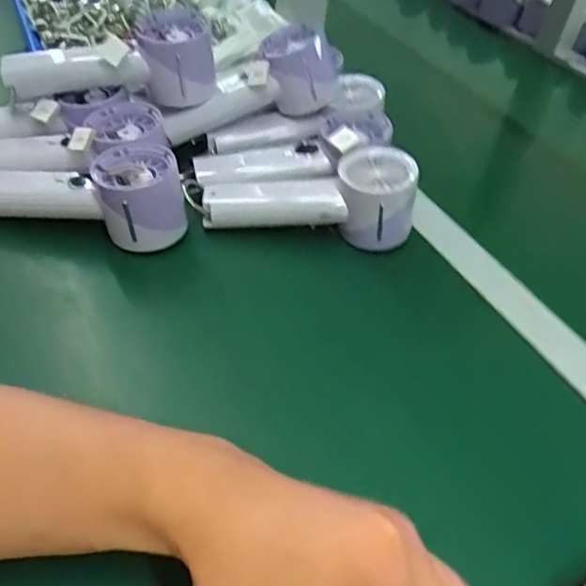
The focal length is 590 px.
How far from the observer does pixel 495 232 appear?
1.025 m

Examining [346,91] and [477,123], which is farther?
[477,123]

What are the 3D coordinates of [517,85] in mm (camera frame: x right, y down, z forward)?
(353, -325, 923)

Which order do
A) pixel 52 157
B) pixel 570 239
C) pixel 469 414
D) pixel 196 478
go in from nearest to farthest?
pixel 196 478, pixel 52 157, pixel 469 414, pixel 570 239

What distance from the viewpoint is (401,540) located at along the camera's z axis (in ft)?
0.749

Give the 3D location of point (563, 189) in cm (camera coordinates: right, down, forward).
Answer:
(42.1, -16.1, 91.4)

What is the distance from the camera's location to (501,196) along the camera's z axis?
1.007 m

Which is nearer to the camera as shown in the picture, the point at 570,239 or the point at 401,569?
the point at 401,569

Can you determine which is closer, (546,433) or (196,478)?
(196,478)

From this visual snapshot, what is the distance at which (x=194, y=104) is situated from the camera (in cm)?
51.8

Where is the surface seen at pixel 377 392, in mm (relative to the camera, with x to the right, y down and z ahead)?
(92, 107, 634)

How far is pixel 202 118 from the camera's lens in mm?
529

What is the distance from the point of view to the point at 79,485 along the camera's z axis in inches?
10.16

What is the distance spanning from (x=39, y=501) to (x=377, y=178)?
33.4 cm

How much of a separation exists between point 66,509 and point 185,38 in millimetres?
397

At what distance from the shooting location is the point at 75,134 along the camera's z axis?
1.500 feet

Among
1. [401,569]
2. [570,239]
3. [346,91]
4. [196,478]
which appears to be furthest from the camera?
[570,239]

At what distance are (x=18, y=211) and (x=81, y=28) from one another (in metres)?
0.268

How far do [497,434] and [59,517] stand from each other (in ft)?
1.758

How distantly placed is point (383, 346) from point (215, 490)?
377mm

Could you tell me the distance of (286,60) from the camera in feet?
1.663

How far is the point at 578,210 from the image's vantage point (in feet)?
2.971

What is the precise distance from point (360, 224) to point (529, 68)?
606 mm
